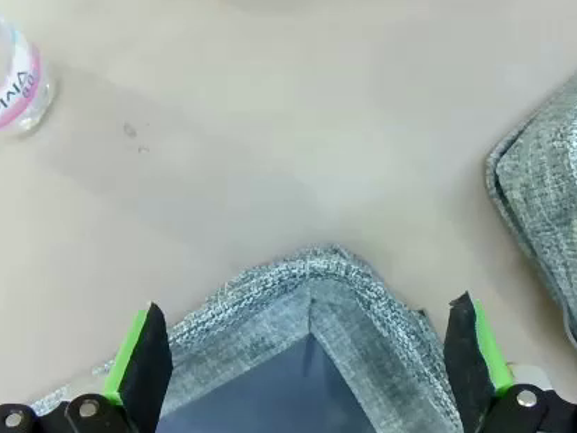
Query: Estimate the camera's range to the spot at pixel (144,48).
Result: roughly 25.8 cm
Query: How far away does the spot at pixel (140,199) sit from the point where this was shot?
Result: roughly 25.4 cm
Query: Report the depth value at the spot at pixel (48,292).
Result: roughly 26.0 cm
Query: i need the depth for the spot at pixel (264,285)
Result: roughly 17.1 cm
